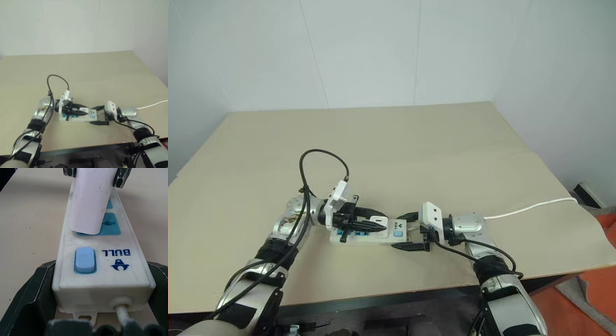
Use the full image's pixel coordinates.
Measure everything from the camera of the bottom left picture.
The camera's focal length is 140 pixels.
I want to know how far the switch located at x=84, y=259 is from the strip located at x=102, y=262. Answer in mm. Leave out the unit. 11
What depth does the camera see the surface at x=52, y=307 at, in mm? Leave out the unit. 74
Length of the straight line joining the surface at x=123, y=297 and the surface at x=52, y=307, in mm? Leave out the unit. 38
